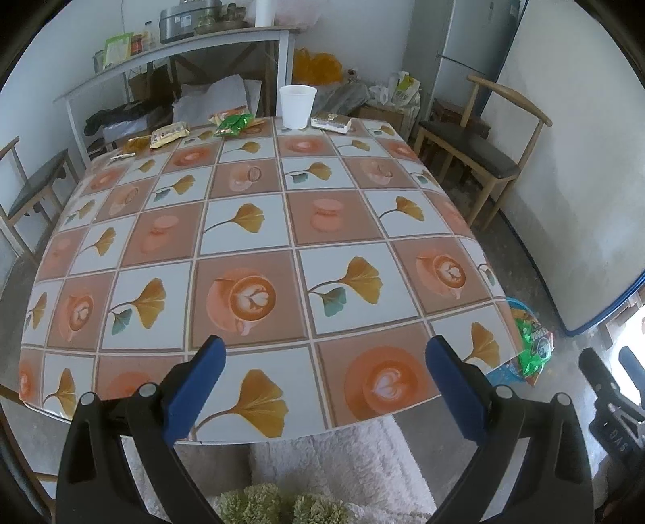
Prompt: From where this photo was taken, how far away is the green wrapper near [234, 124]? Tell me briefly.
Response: Looks like 15 inches.

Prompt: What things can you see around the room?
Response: Patterned table, white cup, snack packets, wooden chairs, fridge, side table

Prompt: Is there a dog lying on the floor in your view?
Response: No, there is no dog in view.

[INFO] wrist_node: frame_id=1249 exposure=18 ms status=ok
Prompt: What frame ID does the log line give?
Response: The log line gives frame ID 1249.

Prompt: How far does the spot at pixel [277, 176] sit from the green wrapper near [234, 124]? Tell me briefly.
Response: Close to 7 inches.

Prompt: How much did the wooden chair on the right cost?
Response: I can't tell the chair's price from the photo.

